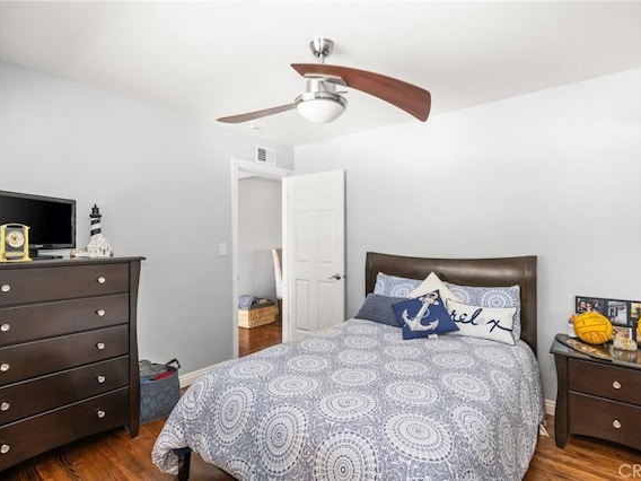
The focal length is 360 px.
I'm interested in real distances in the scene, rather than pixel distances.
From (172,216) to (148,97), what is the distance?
0.98m

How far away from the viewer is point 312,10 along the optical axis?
1.80m

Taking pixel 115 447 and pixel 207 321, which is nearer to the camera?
pixel 115 447

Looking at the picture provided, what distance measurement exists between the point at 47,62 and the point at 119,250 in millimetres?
1337

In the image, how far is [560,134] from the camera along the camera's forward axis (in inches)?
108

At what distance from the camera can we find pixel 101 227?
8.95 ft

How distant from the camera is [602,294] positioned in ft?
8.44

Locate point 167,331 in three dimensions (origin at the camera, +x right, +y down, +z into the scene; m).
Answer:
(-1.33, 0.79, 3.18)

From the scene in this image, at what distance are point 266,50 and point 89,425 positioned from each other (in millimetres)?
2542

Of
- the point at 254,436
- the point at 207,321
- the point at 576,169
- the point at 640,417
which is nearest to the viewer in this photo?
the point at 254,436

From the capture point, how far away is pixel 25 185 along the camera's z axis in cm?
243

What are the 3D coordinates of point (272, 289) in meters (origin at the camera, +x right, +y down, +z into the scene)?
(-0.80, 0.82, 6.06)

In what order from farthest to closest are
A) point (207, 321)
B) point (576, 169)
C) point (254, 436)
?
point (207, 321) → point (576, 169) → point (254, 436)

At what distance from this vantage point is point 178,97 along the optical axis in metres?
2.93

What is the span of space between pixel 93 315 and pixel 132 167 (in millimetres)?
1275

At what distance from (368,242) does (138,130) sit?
2.35 metres

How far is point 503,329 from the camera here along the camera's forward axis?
8.26ft

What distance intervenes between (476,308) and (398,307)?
563 mm

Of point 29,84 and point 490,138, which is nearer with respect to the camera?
point 29,84

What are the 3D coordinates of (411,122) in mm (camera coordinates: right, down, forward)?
(877, -1137, 3502)

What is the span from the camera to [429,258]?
11.0ft

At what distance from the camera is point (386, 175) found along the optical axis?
3.68m
